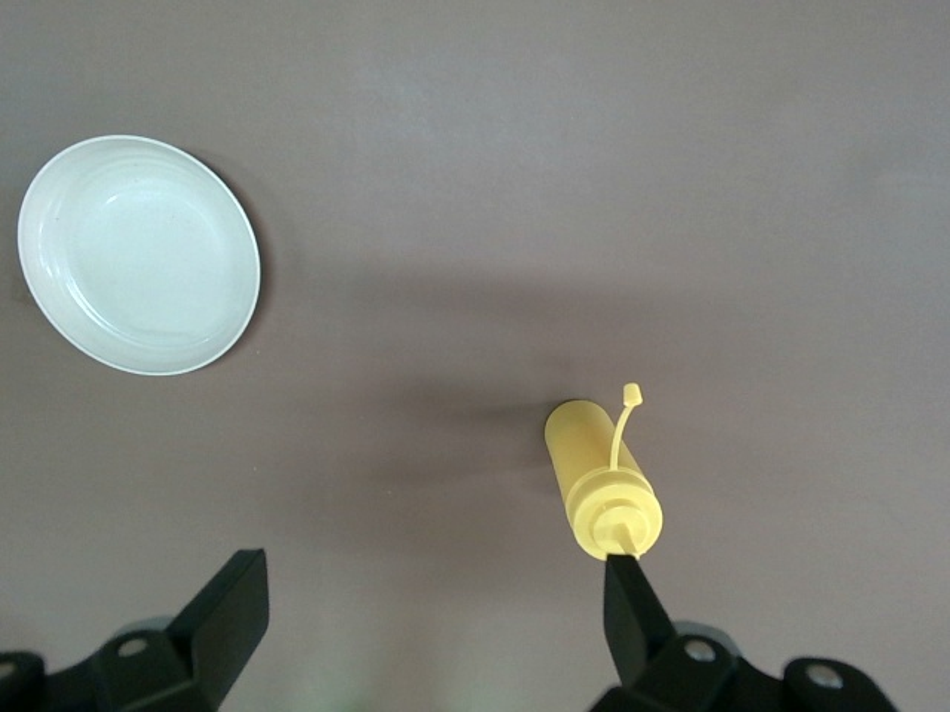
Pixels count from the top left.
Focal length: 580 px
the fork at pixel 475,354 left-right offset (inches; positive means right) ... not visible
